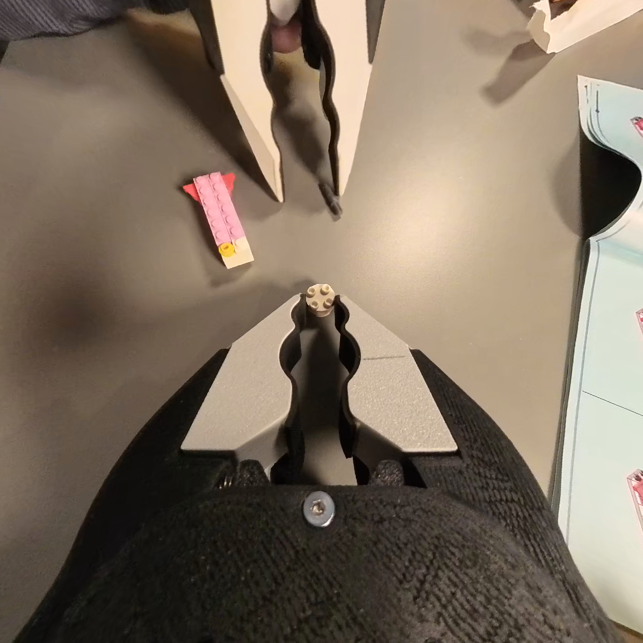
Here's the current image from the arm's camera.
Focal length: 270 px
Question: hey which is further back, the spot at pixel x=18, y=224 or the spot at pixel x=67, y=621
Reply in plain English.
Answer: The spot at pixel x=18, y=224 sits farther back.

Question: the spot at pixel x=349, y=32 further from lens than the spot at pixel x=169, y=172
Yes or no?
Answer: no

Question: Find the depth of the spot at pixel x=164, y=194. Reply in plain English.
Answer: That's 6.8 in.

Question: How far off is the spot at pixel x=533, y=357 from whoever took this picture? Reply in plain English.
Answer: Looks like 6.0 in.

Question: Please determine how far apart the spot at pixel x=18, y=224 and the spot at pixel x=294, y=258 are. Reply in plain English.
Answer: About 6.5 in.

